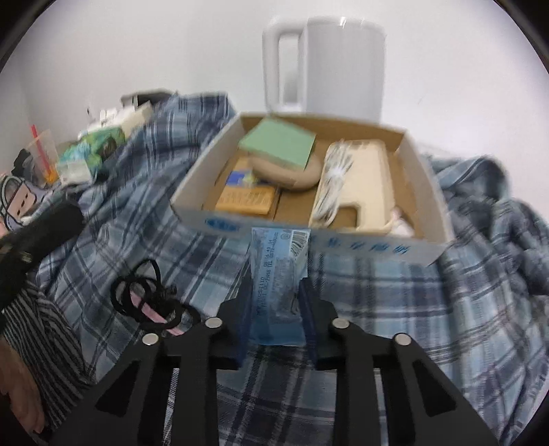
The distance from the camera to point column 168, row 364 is 0.061 meters.
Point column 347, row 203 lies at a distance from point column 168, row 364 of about 0.181 meters.
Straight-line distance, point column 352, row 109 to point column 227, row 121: 0.194 meters.
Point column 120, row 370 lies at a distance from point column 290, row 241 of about 0.108 meters.
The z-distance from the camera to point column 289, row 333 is 0.107 meters.
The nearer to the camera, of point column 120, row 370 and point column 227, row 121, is point column 120, row 370.
